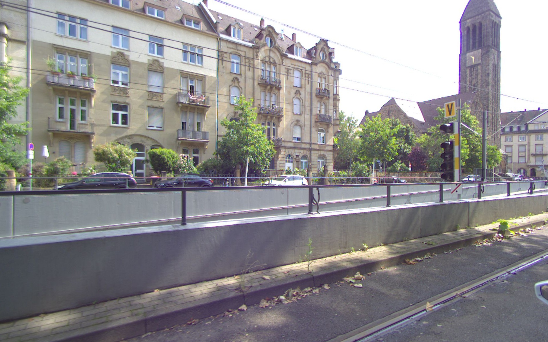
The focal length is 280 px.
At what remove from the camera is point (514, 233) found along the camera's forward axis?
684cm

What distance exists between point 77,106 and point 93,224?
67.2 feet

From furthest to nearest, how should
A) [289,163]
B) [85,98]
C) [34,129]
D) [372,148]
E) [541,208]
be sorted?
[289,163] → [372,148] → [85,98] → [34,129] → [541,208]

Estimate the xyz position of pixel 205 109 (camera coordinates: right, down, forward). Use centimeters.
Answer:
(-767, -664, 3035)

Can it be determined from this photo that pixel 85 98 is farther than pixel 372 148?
No

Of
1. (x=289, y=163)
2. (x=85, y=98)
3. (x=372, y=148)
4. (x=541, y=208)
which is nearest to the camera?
(x=541, y=208)

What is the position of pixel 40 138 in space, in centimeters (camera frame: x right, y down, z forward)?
(-1957, -277, 2336)

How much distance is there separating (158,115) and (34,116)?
9.65 metres

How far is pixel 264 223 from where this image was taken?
13158 mm

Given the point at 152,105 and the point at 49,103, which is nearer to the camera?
the point at 49,103

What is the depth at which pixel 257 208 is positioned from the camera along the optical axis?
42.3ft

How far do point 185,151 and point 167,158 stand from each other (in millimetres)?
5300

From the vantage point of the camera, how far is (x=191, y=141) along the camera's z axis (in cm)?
3021

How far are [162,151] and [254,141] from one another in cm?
868

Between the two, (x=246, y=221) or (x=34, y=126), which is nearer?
(x=246, y=221)

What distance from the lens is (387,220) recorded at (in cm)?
530

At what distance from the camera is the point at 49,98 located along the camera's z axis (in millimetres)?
23646

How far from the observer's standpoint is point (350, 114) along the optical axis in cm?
6044

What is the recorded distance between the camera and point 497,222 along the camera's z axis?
6.87 m

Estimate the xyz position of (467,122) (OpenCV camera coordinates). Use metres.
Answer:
(35.00, -8.87, 51.51)

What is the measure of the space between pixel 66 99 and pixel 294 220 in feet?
76.7

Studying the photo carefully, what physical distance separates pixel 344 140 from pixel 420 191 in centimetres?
4133

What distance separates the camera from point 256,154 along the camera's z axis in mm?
27164
